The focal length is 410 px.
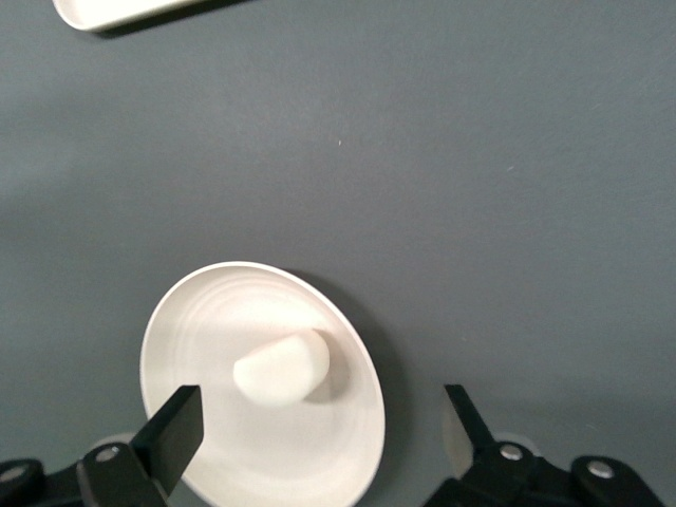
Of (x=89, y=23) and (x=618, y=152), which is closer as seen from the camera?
(x=618, y=152)

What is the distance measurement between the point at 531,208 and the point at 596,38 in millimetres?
95

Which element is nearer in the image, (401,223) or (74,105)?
(401,223)

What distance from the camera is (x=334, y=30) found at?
0.858ft

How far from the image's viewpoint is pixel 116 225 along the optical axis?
13.30 inches

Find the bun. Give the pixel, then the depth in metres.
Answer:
(283, 367), 0.273 metres

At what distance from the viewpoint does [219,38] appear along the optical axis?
0.288m

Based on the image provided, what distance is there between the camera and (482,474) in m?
0.096

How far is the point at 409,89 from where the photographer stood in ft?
0.823

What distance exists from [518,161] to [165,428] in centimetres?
22.1

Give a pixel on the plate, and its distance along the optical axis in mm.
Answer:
[207, 322], 313 mm

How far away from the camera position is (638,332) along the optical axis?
8.94 inches

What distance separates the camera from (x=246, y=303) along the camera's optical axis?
0.302 metres

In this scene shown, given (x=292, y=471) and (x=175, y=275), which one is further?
(x=175, y=275)

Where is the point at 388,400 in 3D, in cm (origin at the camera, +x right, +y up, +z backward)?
(3.3, -10.0, -28.0)

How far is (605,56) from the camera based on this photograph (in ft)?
0.711

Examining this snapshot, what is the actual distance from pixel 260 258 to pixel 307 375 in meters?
0.090

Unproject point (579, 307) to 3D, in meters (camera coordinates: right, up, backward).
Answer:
(0.138, -0.031, -0.235)

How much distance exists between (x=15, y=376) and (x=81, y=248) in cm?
16.6
